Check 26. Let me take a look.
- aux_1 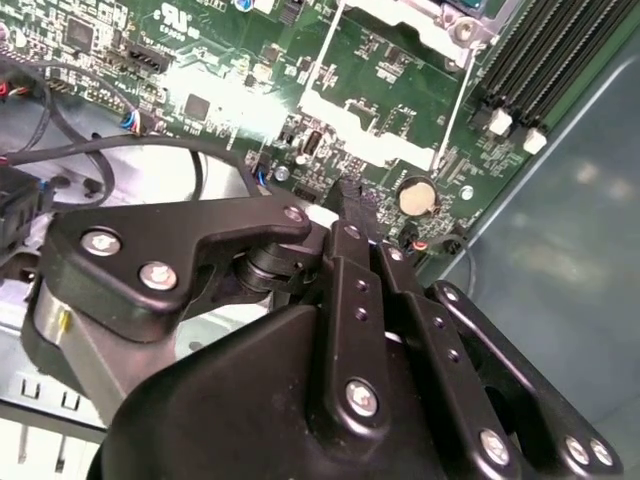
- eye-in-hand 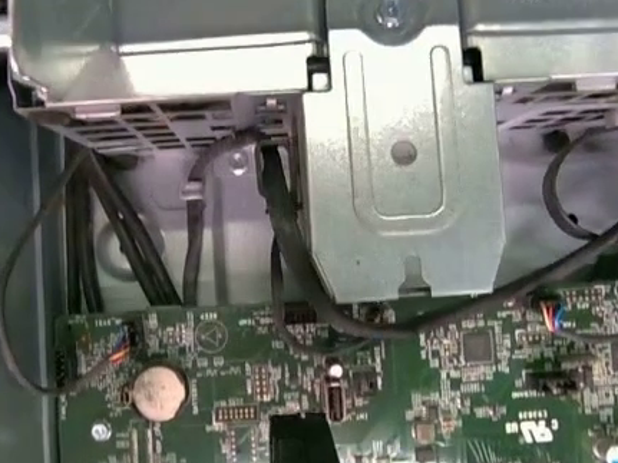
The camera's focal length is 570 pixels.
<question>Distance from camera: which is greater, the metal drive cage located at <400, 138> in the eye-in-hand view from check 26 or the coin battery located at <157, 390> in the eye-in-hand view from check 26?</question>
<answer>coin battery</answer>
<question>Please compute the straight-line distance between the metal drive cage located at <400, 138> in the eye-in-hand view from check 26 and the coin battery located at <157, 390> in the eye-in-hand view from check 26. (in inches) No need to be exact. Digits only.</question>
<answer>5</answer>
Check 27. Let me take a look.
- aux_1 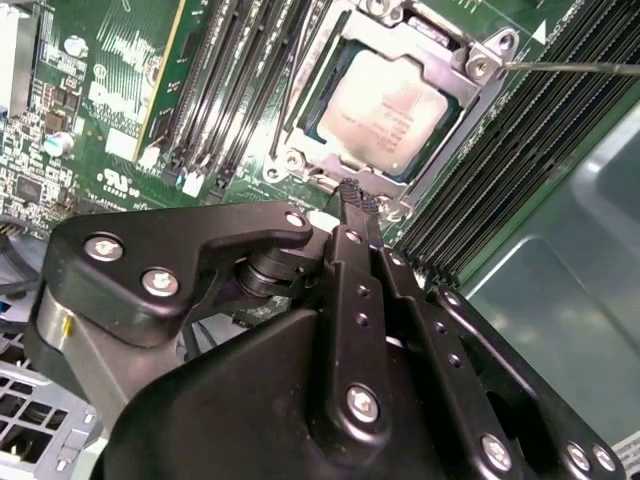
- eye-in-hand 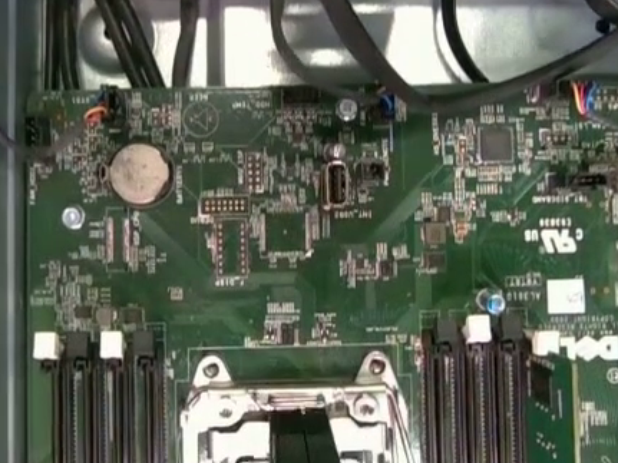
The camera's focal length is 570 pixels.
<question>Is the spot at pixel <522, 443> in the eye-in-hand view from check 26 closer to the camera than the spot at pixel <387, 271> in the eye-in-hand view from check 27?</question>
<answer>no</answer>
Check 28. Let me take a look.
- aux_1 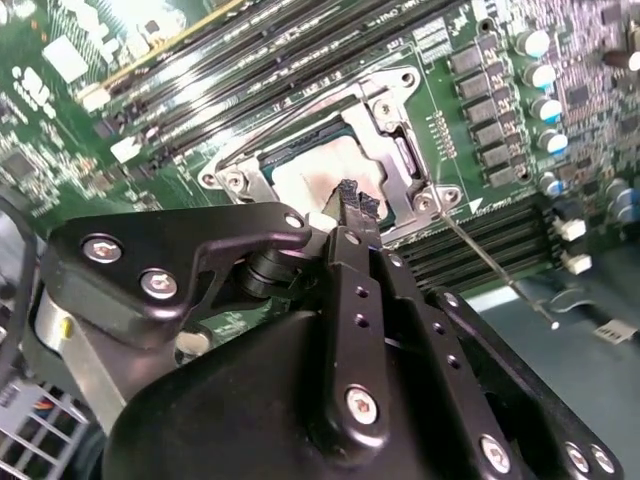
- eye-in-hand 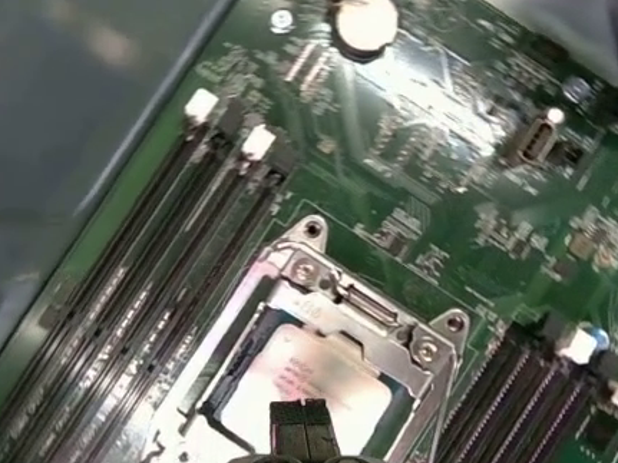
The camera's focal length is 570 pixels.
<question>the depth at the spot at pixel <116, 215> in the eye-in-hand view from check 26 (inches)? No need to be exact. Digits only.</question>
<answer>9</answer>
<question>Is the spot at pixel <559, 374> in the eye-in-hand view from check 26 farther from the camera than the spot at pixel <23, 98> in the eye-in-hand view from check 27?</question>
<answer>yes</answer>
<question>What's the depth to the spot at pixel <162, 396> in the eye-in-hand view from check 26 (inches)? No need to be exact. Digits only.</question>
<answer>8</answer>
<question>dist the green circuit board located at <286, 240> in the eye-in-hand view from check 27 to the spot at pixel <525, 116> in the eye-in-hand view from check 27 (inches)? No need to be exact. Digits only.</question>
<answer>4</answer>
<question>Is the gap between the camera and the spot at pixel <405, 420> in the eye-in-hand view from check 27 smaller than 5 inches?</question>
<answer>no</answer>
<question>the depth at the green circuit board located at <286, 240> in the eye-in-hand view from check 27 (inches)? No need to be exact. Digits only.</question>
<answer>8</answer>
